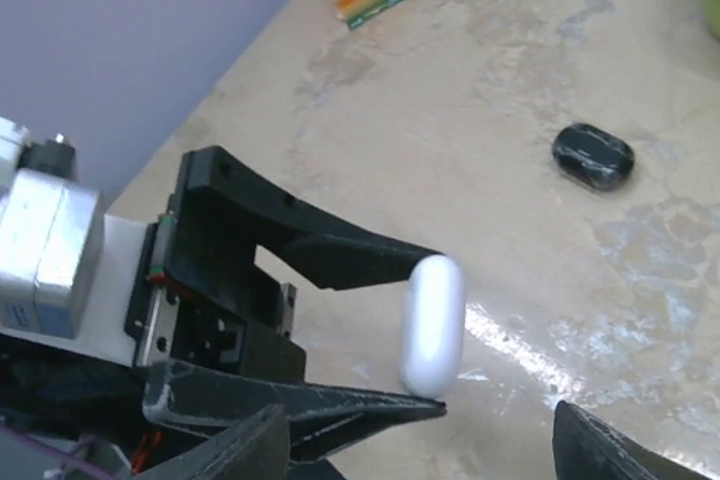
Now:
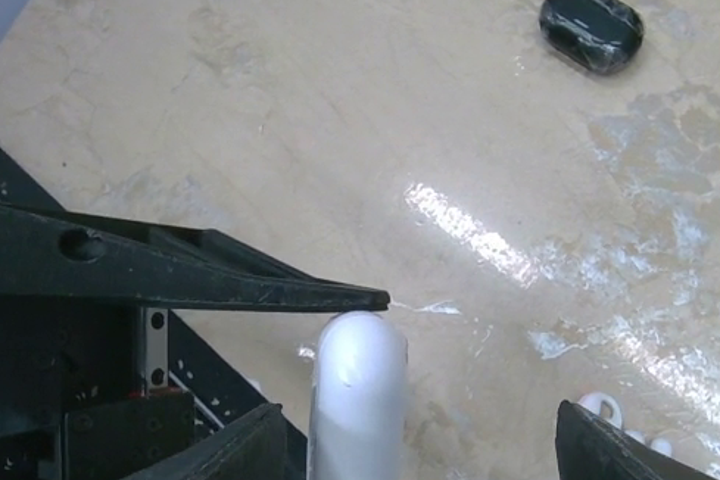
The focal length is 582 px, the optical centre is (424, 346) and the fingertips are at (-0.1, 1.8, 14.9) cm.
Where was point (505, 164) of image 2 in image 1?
[526, 260]
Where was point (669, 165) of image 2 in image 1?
[661, 258]
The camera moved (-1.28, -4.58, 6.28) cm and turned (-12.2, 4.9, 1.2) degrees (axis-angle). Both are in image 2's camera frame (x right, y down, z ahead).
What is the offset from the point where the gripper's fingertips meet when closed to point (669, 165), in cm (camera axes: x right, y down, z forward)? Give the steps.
Match in image 1: (661, 258)
Lens distortion: small
Corrected for the turn = (661, 258) rotated by (12.2, -4.9, -1.2) degrees = (613, 125)
Parallax in x = 613 - 669 = -56 px
Pixels from centre = 613 - 424 = 189 px
Depth = (focal length * move right - pixels from centre * move ahead) / parallax = (582 * (-1.28) - 189 * 6.28) / (-56) = (-744.96 - 1186.92) / (-56) = -1931.88 / (-56) = 34.5 cm
Right of the camera ~ 14.7 cm
Down from the camera ~ -10.9 cm
Offset = (right, down, depth) - fingertips = (14.7, -10.9, 34.5) - (-0.1, 1.8, 14.9) = (14.8, -12.7, 19.6) cm
Between the fingers? no
